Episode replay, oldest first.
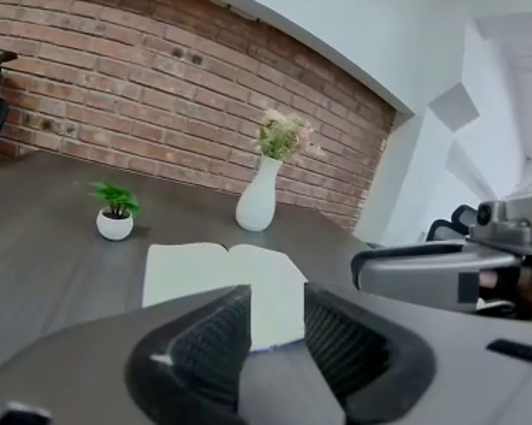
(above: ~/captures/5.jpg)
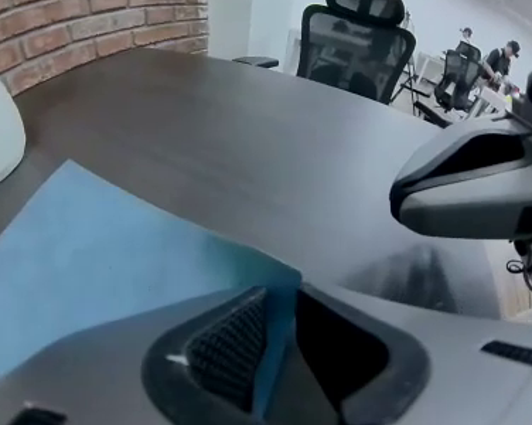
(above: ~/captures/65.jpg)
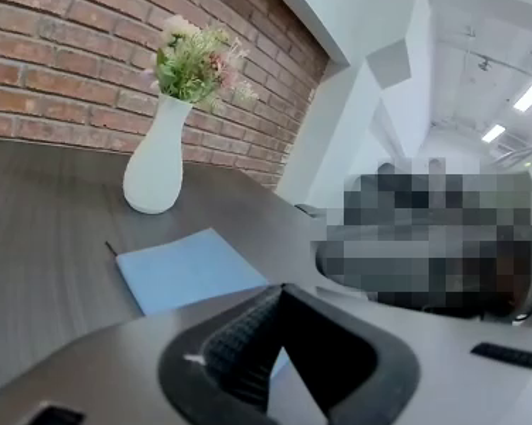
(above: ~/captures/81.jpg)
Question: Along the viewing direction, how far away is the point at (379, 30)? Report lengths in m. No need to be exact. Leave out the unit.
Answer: 0.72

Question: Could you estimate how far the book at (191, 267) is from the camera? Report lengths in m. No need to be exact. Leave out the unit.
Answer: 0.28

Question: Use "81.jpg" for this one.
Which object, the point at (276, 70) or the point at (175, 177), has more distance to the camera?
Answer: point at (276, 70)

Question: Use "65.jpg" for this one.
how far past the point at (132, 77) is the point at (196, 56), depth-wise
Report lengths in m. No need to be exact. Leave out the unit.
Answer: 0.11

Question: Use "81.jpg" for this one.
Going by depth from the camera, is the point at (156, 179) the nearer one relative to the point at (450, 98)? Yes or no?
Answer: Yes.

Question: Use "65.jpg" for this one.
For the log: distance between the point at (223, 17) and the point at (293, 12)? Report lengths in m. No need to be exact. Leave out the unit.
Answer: 0.46

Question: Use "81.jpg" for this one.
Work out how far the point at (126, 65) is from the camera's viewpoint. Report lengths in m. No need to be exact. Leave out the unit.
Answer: 0.42

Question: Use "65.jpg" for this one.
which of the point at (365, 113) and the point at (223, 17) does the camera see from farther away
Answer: point at (223, 17)

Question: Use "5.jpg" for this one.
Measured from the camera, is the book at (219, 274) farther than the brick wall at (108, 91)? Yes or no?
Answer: No.

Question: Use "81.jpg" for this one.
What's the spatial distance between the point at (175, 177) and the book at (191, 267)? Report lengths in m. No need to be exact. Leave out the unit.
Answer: 0.17

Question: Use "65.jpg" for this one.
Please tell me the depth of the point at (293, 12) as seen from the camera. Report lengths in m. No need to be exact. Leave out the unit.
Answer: 0.80

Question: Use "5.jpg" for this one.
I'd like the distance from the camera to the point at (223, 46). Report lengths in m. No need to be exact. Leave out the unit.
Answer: 0.62

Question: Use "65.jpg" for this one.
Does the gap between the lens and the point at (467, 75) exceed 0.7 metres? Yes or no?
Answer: Yes.

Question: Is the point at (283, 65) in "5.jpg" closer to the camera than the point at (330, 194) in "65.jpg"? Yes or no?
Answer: No.

